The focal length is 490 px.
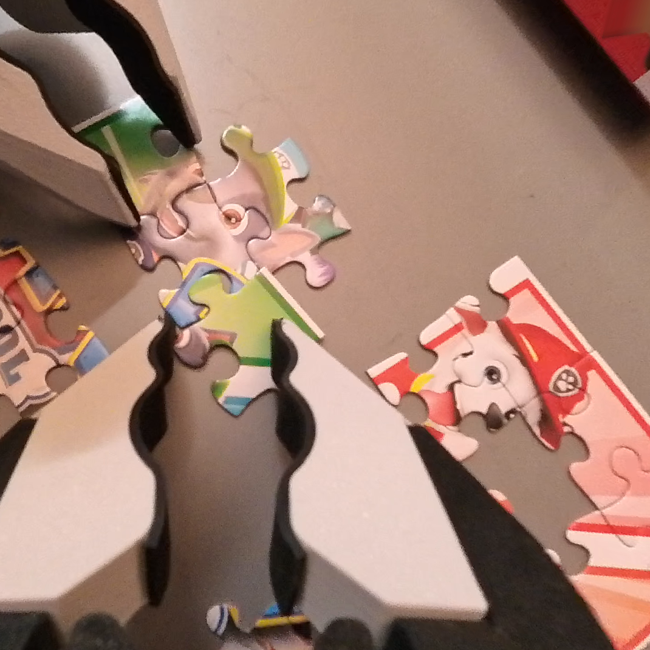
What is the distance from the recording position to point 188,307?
0.504 ft

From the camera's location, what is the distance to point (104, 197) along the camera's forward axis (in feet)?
0.444

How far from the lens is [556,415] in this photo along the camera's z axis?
0.579ft

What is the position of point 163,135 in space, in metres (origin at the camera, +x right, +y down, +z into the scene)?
(-0.056, -0.064, 0.164)

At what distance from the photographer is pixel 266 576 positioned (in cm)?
14.2

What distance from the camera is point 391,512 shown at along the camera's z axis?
7.7 centimetres

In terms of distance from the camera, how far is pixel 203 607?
13.5 centimetres

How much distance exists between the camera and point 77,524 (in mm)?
64

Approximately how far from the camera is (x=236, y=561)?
141 millimetres

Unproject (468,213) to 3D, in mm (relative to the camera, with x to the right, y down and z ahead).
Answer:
(46, -37, 185)

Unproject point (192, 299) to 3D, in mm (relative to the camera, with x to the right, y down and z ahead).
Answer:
(-44, -8, 155)

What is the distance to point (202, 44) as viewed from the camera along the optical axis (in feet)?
0.575

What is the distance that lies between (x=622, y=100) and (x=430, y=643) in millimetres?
210
